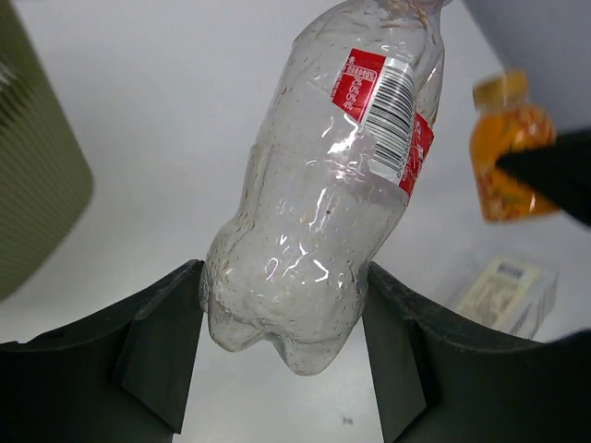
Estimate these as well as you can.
- Could you estimate how far the red-label bottle at (337, 175) is from the camera?
- 0.129 m
- what depth is the point at (240, 120) at
- 0.475 m
- I wonder if the point at (432, 264) is further away from the camera than the point at (288, 319).
- Yes
- Next: the point at (196, 67) or the point at (511, 197), which is closer to the camera?
- The point at (511, 197)
- Is the point at (328, 404) farther from the camera than the point at (411, 418), or is it the other way around?
- The point at (328, 404)
- How far apart are the point at (328, 404) and the red-label bottle at (337, 175) in real space, point to point?
- 0.347 m
- Give me the direct distance from the point at (196, 67) to the point at (432, 264).
- 0.413 m
- Straight-line distance, the point at (511, 197) to the point at (288, 319)?
- 0.242 m
